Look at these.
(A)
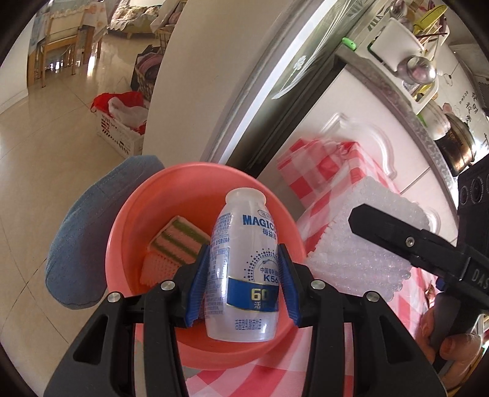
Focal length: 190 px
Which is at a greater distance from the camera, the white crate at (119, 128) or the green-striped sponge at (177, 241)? The white crate.
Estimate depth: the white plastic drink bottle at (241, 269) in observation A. 3.5 inches.
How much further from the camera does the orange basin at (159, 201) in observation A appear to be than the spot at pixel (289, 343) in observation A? 2.5 inches.
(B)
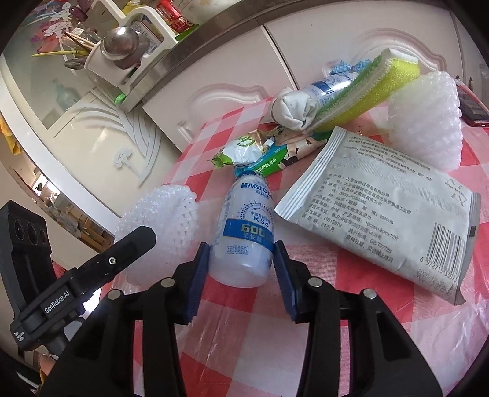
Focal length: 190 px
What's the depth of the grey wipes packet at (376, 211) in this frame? 3.5 inches.
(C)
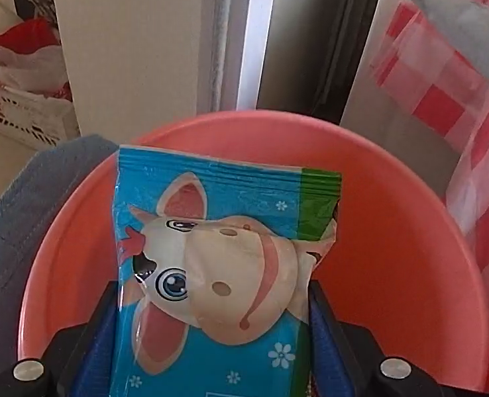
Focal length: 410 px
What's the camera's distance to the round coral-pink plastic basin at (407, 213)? 8.7 inches.
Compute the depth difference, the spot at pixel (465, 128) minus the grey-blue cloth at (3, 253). 11.3 inches.
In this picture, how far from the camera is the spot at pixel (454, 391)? 2.9 inches.
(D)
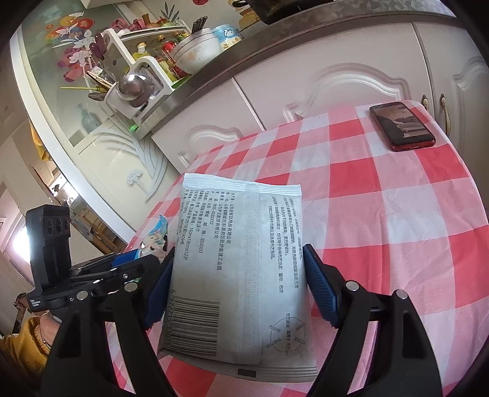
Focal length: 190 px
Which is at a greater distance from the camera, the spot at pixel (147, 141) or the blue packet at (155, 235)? The spot at pixel (147, 141).
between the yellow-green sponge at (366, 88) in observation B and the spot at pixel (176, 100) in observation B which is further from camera The spot at pixel (176, 100) in observation B.
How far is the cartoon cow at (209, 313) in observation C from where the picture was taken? 4.1 inches.
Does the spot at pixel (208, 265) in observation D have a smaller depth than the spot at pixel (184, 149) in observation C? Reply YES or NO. YES.
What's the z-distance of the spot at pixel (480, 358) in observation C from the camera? 6.2 inches.
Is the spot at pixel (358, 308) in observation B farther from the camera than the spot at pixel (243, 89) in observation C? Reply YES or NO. NO.
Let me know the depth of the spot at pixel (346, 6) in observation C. 28.9 inches.
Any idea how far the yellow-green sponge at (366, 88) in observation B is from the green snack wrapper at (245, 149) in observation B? 4.9 inches.
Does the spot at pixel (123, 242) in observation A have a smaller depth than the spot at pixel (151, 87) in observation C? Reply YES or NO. YES.
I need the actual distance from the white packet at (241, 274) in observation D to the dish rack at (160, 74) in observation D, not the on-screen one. 20.4 inches.
